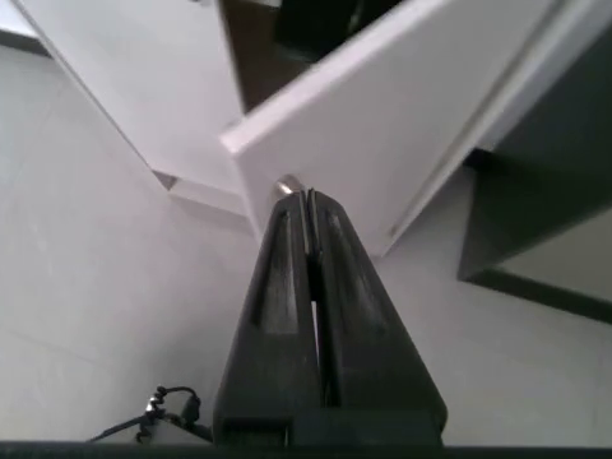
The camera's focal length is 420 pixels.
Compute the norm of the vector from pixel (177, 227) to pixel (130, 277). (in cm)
16.6 centimetres
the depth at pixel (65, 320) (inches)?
38.1 inches
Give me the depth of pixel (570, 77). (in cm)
64.0 centimetres
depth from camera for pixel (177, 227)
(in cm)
102.7 centimetres
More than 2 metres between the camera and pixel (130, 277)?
nope
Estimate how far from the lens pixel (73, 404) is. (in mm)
917 millimetres
